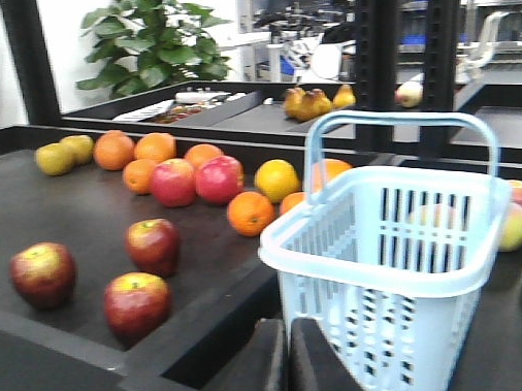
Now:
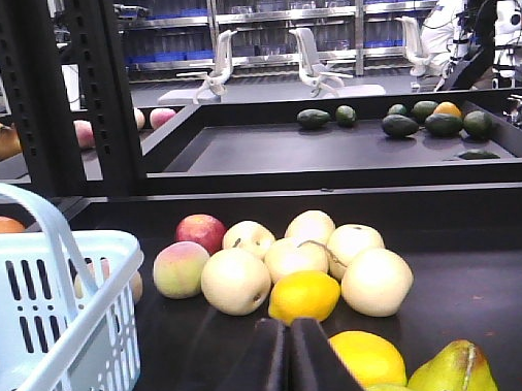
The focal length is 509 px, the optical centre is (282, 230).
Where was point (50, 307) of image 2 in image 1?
[407, 231]
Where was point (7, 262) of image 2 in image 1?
[384, 189]
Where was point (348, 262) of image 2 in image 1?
out of view
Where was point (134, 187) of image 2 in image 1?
[442, 150]
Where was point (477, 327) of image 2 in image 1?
out of view
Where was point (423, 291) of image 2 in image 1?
out of view
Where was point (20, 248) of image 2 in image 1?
[398, 178]
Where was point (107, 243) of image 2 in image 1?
[475, 184]
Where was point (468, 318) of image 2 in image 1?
out of view
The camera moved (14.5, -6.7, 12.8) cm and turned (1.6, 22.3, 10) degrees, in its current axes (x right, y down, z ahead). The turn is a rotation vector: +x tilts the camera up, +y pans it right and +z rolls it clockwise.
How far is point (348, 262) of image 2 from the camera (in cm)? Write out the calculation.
Match in image 1: out of view, so can't triangulate
Estimated depth ~ 65.1 cm
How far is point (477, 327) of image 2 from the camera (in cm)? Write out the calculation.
Match in image 1: out of view, so can't triangulate
Estimated depth ~ 58.4 cm
